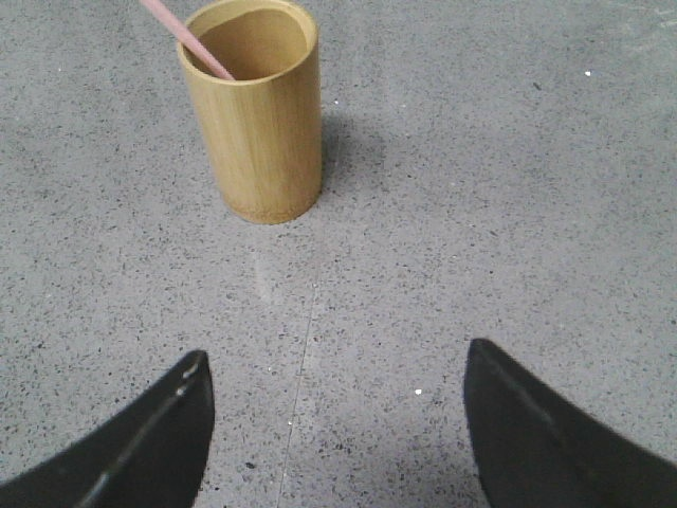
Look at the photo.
In the wrist camera, up or down from the end effector centerline, how far is the bamboo cup near column 259, row 119?
Up: 3.2 centimetres.
How should I move, left or right, to get my gripper in line with the bamboo cup near column 259, row 119?
Left.
Is the pale pink chopstick near column 203, row 52 on the left or right of the gripper as seen in the photo?
Left.
How far must the jaws travel forward to reach the level of the bamboo cup near column 259, row 119?
20.4 centimetres.
